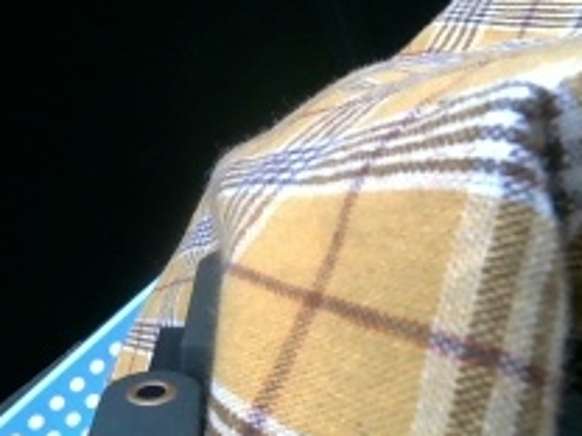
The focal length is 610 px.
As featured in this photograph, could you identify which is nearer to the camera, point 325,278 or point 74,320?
point 325,278

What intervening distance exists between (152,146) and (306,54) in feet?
1.478

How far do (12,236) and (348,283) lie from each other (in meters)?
1.207

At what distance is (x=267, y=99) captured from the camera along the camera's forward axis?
1.454 m

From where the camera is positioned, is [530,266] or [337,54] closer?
[530,266]

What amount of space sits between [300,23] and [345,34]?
4.71 inches

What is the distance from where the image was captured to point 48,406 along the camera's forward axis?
33.1 centimetres

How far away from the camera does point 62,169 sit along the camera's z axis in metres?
1.179

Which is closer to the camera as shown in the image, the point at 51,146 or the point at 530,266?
the point at 530,266

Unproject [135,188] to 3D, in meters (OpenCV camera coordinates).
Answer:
(-0.334, -0.063, 1.289)

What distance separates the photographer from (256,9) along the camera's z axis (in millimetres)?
1375

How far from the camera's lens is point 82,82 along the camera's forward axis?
1.170m

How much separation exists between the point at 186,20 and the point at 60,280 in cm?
60.2

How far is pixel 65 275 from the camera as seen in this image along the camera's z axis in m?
1.228

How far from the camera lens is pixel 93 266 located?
49.81 inches

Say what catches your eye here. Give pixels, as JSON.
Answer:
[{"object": "cloth", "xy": [440, 325]}]

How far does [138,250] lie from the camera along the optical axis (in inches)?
52.30

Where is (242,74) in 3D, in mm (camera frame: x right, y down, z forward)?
(-114, -325, 1393)
